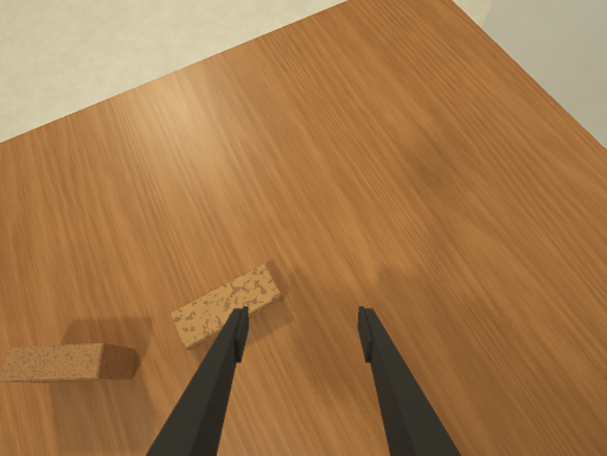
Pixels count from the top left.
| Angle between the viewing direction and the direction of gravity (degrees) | 23° |
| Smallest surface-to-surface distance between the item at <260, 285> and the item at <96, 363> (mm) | 29 mm |
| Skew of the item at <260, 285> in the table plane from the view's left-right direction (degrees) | 29° |
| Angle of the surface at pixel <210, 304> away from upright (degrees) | 90° |
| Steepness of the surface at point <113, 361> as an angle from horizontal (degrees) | 90° |
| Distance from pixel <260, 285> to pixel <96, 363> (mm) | 93 mm |
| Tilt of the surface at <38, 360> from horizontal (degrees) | 0° |
